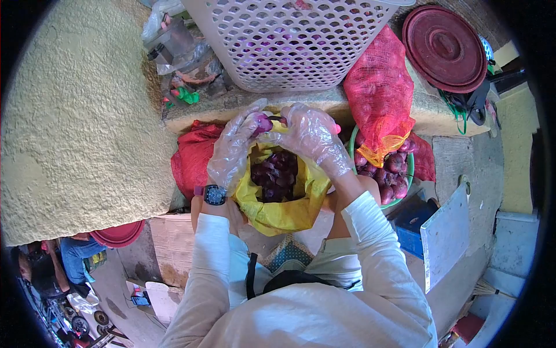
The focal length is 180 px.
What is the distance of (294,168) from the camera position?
68.6cm

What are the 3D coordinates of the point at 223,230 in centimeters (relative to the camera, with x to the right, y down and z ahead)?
(-9.6, 11.3, 33.7)

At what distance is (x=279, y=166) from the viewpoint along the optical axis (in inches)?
26.94

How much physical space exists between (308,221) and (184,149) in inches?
19.29

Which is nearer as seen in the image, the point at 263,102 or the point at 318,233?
the point at 263,102

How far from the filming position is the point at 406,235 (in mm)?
711

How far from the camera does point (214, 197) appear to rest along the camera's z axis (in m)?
0.328

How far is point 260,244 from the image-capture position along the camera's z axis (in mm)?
854

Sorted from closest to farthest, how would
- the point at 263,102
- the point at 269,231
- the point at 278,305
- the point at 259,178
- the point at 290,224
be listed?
the point at 278,305 < the point at 263,102 < the point at 290,224 < the point at 269,231 < the point at 259,178

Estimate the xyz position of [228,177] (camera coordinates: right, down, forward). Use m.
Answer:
(-0.075, 0.005, 0.310)

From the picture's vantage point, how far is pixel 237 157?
32.8 centimetres

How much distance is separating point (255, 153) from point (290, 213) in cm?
28.7

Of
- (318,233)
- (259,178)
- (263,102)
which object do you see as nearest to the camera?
(263,102)

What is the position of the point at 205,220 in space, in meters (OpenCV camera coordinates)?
(-0.129, 0.090, 0.328)

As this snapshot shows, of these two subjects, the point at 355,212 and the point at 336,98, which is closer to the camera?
the point at 355,212

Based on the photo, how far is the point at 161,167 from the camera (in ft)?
1.827

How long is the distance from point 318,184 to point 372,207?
0.663ft

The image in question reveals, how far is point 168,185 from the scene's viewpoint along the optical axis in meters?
0.596

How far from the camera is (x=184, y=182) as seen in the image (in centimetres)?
63.5

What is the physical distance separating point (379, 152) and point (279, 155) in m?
0.365

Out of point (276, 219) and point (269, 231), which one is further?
point (269, 231)

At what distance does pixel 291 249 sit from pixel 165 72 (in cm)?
62.6

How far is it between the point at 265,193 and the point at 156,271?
942 millimetres
